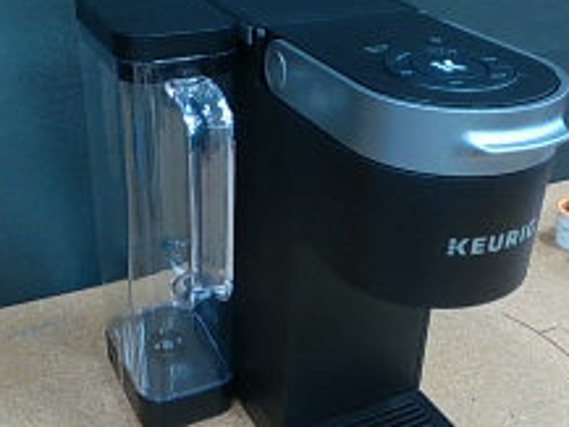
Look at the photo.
the keurig machine near (394, 213) camera distance - 0.402 metres.
distance camera to point (182, 297) - 0.527 metres.
farther from viewpoint point (156, 263) vs point (515, 252) - Point (156, 263).
camera range to point (266, 27) - 0.479 metres.
point (515, 263) depth value - 0.425 metres.
